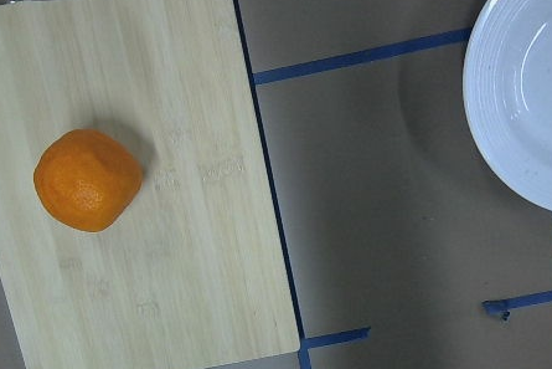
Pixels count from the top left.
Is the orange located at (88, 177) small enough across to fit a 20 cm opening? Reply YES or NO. YES
